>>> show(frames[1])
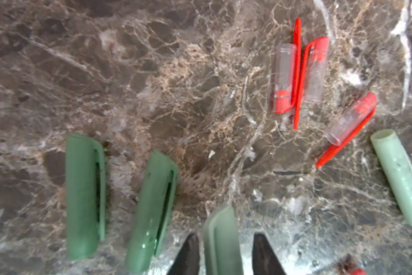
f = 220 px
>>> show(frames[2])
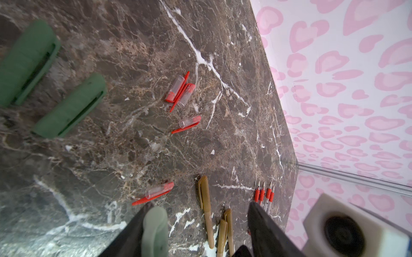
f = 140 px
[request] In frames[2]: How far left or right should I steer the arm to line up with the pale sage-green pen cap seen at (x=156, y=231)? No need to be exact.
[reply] The lateral offset of the pale sage-green pen cap seen at (x=156, y=231) from the gripper fingertips is 24mm left.
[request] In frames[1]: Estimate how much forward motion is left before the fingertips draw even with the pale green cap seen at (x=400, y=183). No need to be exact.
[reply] Looking down the gripper's axis, the fingertips are behind the pale green cap seen at (x=400, y=183) by 38mm.
